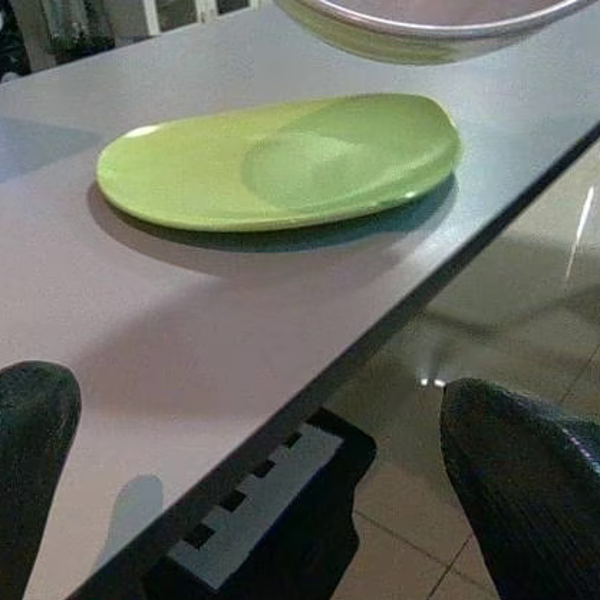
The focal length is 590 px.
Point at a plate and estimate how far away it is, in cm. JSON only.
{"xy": [302, 164], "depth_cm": 35.1}
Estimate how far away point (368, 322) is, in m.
0.232
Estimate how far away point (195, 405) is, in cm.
20.4
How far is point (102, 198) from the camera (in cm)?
36.0
